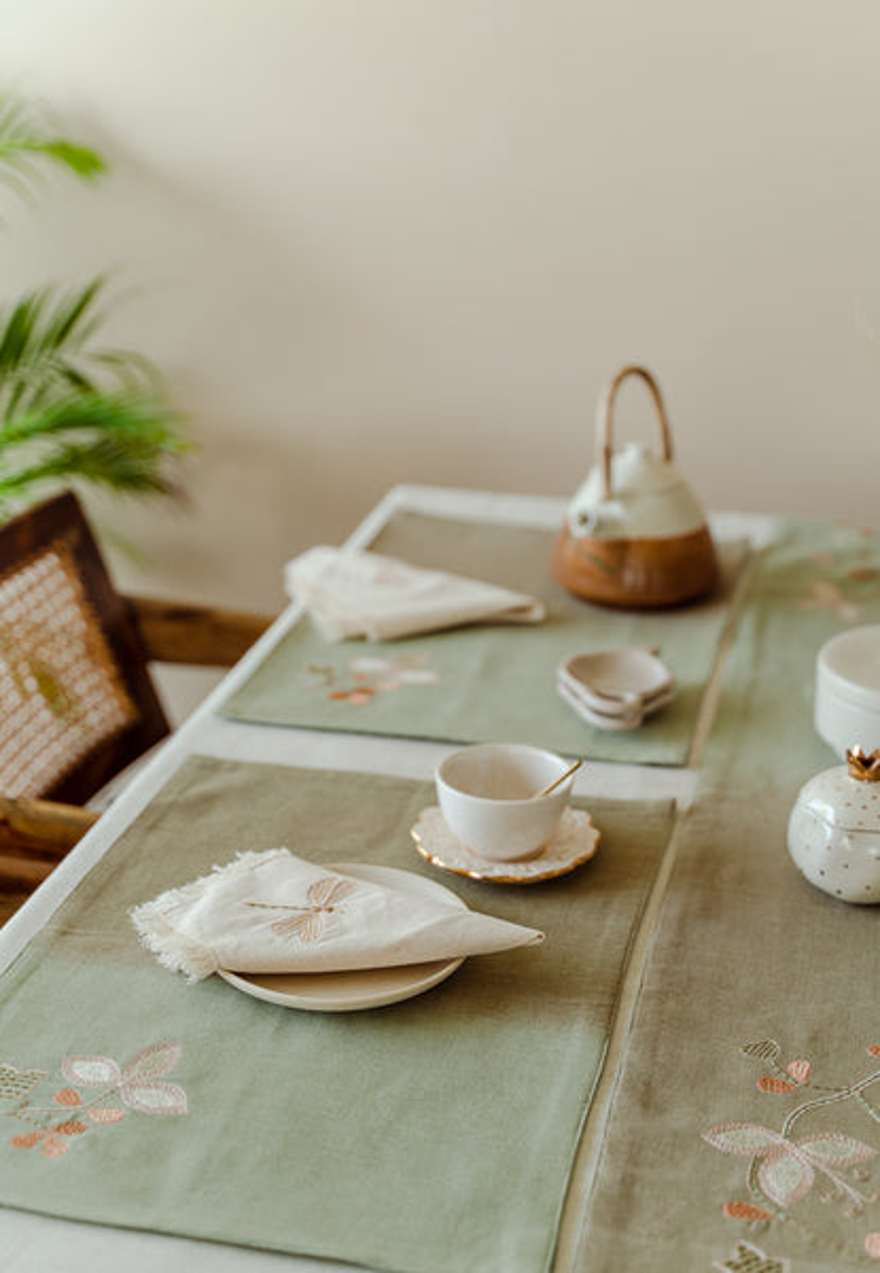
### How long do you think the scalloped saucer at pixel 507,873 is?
About 0.13 m.

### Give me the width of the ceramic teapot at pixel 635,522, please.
About 0.13 m.

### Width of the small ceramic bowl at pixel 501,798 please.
About 0.09 m.

